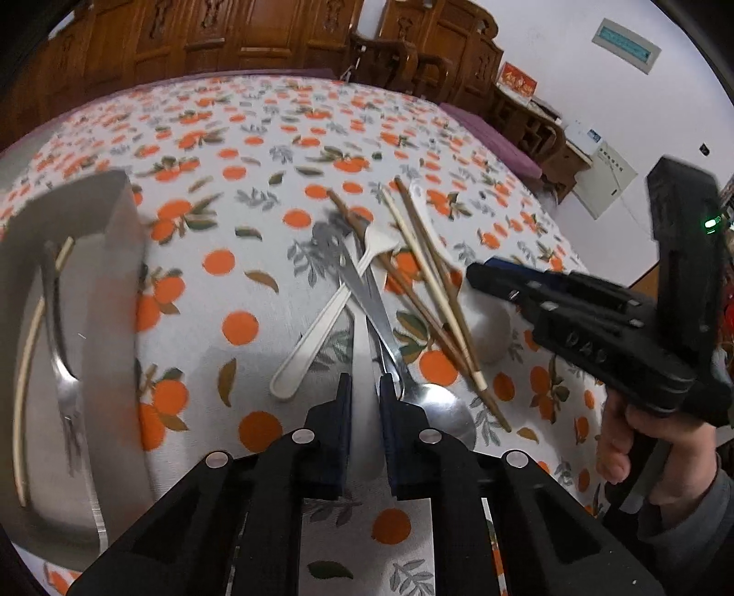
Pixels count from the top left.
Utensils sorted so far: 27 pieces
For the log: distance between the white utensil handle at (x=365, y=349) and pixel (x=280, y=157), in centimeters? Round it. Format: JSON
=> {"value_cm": 20}
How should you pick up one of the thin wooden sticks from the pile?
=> Grip it gently around the middle.
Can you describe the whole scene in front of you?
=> A table is covered with a pale cloth printed with orange fruit and leaves, and a pile of chopsticks and metal and white utensils lies on it. A grey container holding a couple of utensils stands on the left, and a hand holds a black gripper device on the right. Carved wooden furniture and a white wall are in the background.
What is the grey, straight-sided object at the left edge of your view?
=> It is an open container with a couple of utensils inside.
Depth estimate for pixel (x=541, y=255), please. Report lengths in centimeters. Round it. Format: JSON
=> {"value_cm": 29}
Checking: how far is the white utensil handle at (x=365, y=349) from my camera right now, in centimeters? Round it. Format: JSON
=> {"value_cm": 16}
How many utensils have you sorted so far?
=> I have sorted 27 pieces so far.
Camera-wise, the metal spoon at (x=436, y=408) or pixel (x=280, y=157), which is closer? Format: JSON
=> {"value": "metal spoon at (x=436, y=408)"}
